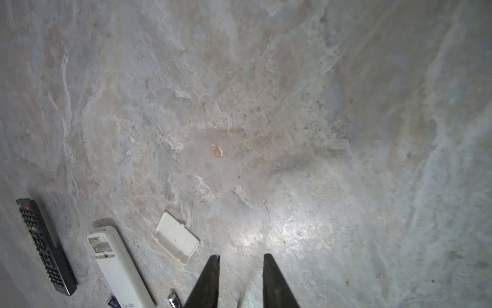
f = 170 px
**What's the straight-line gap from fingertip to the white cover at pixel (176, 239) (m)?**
around 0.119 m

